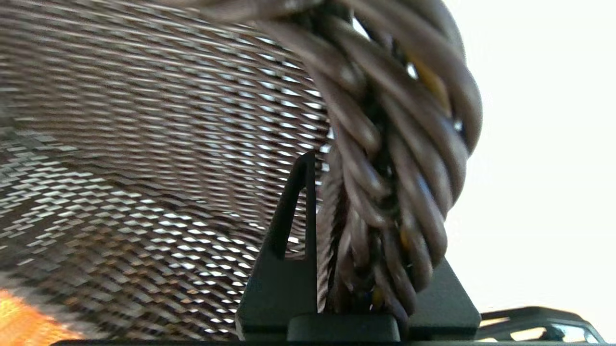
[request] Tell me the distance from the viewpoint to the spot at pixel 471,52. Answer in cm.
[reply] 20.9 centimeters
[request] Tell me the distance from the viewpoint to the spot at pixel 489,73. Answer in cm.
[reply] 21.6 centimeters
[request] Tell me the distance from the viewpoint to the spot at pixel 508,92. Answer in cm.
[reply] 22.1 centimeters
